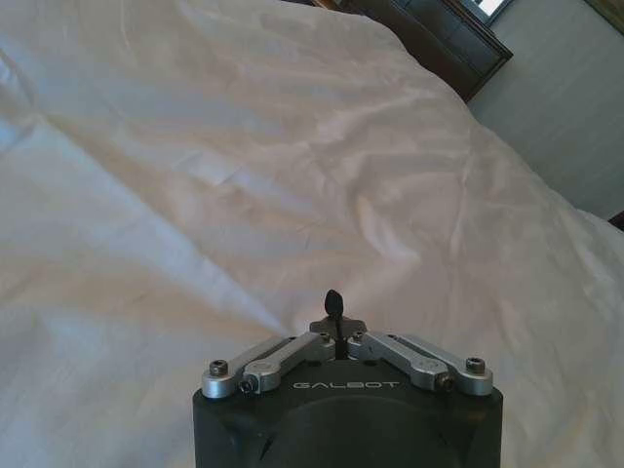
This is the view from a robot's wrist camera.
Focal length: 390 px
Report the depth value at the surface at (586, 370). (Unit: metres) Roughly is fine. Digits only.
0.46
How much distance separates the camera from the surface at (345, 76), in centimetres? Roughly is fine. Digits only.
65
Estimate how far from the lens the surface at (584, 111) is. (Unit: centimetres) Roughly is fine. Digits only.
289
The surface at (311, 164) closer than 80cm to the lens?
yes
